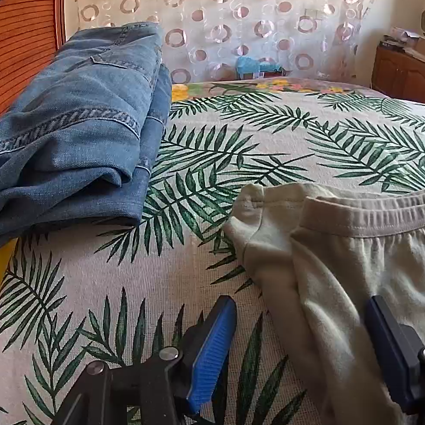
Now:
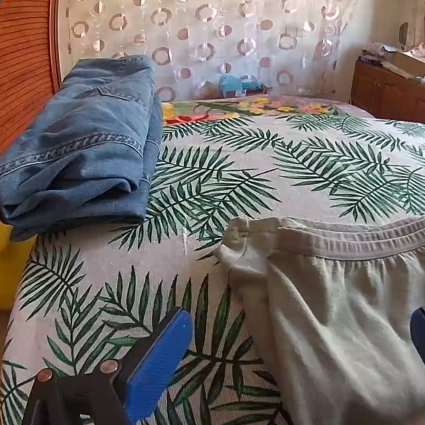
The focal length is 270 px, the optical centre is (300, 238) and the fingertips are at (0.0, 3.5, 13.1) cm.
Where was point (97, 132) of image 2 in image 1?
[78, 107]
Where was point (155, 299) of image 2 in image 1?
[154, 341]
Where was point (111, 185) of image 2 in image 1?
[93, 177]
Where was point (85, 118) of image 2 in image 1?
[66, 91]
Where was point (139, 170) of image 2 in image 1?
[134, 154]
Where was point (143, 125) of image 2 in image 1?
[143, 98]
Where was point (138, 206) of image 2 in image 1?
[131, 204]
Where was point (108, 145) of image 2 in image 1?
[90, 123]
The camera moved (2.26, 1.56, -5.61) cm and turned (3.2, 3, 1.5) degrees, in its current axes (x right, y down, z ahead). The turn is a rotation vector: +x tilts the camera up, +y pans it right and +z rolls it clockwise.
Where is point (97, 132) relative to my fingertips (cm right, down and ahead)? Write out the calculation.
Match in image 1: (78, 107)
Lens distortion: too large to triangulate
Depth by eye: about 16.0 cm
Right of the camera: about -16.5 cm
Down from the camera: about -8.6 cm
Offset = (right, down, depth) - fingertips = (-16.5, -8.6, 16.0) - (0.0, 3.5, 13.1) = (-16.5, -12.1, 2.9) cm
Between the fingers? no
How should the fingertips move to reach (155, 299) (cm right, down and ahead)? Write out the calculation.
Match in image 1: (154, 341)
Lens distortion: too large to triangulate
Depth by eye: about 15.6 cm
Right of the camera: about -9.6 cm
Down from the camera: about 4.0 cm
Offset = (right, down, depth) - fingertips = (-9.6, 4.0, 15.6) - (0.0, 3.5, 13.1) = (-9.6, 0.5, 2.5) cm
Between the fingers? no
